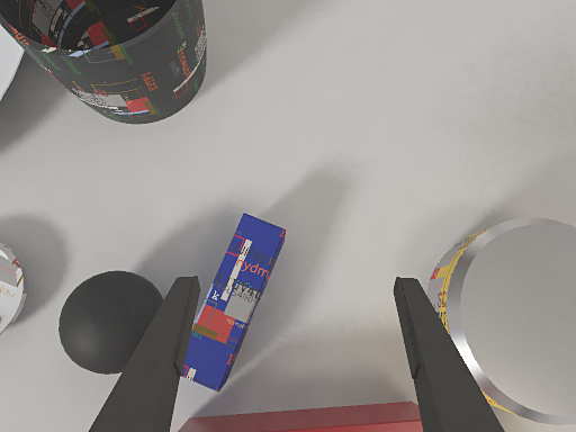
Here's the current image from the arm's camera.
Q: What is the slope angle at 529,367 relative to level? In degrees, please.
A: Approx. 0°
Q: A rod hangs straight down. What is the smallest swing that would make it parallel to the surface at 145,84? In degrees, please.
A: Approx. 3°
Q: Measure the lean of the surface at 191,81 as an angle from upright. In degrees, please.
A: Approx. 7°
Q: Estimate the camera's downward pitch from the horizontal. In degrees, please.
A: Approx. 76°
